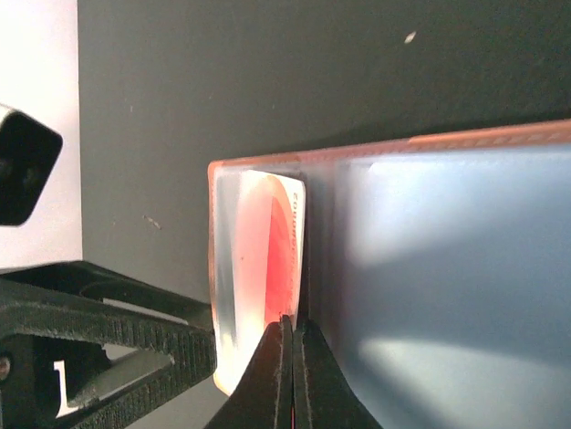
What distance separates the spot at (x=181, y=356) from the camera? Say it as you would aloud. One hundred twenty-two millimetres
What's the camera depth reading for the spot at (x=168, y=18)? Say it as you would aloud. Two hundred twenty-one millimetres
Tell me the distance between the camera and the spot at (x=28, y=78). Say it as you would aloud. Five hundred twenty-four millimetres
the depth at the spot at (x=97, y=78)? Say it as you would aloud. Four hundred two millimetres
